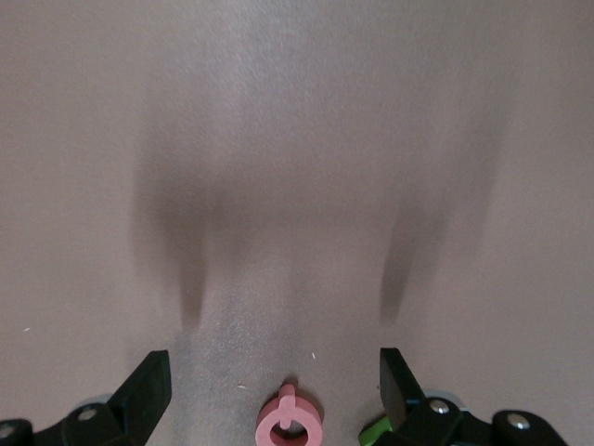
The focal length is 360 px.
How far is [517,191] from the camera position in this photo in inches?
6.30

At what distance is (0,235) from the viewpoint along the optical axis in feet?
0.519

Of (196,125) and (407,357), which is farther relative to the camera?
(407,357)

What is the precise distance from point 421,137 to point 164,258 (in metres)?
0.125

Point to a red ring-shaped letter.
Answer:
(290, 423)

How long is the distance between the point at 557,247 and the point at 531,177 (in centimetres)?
3.7

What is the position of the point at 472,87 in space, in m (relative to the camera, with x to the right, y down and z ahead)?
(0.073, -0.058, 0.150)

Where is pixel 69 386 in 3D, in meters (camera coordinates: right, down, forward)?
(-0.112, 0.079, 0.174)

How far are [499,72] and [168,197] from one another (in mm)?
151

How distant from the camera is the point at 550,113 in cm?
15.3

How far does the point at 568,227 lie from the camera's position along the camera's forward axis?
6.45 inches

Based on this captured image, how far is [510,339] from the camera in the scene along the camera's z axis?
175mm

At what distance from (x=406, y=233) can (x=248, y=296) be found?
7.8 centimetres

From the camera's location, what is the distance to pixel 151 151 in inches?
6.00

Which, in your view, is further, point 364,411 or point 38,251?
point 364,411

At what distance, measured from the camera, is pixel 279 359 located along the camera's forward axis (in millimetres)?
174

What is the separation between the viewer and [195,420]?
0.180 m
